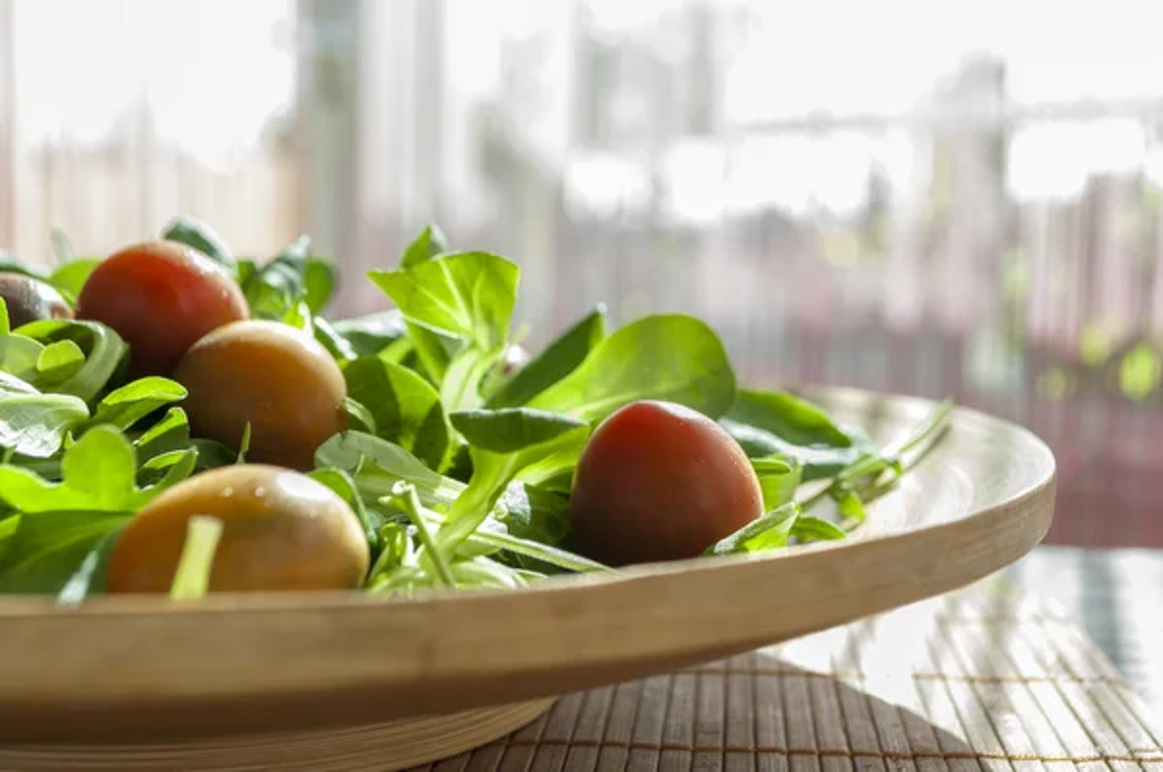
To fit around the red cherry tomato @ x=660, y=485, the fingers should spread 3.0 cm.
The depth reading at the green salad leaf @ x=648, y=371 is 38.5 cm.
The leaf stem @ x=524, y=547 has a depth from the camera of 30.0 cm.
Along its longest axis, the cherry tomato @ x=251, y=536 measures 3.2 cm.
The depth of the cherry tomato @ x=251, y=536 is 25.6 cm.
